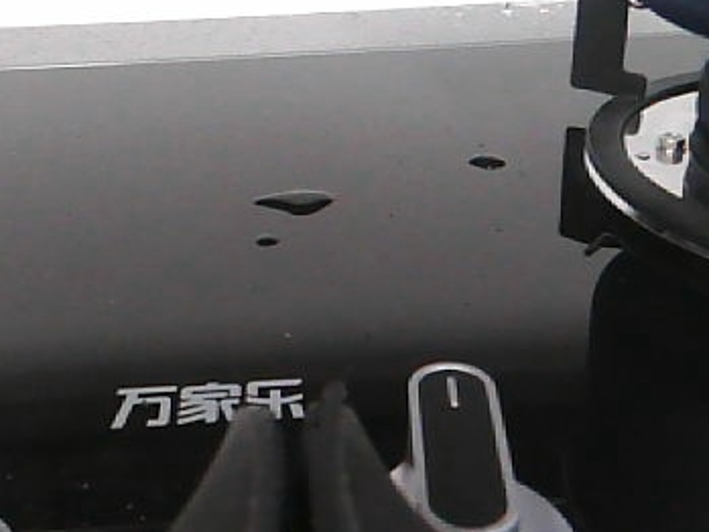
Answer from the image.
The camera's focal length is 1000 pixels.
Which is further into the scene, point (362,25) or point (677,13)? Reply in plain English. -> The more distant is point (362,25).
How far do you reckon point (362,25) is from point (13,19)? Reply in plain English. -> 198 mm or so.
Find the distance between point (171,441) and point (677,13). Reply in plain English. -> Close to 186 mm.
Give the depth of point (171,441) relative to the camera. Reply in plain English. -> Looks like 238 mm.
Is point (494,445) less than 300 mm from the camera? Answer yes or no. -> Yes.
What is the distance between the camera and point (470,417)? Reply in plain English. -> 180 mm or so.
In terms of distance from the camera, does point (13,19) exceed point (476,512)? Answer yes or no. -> Yes.
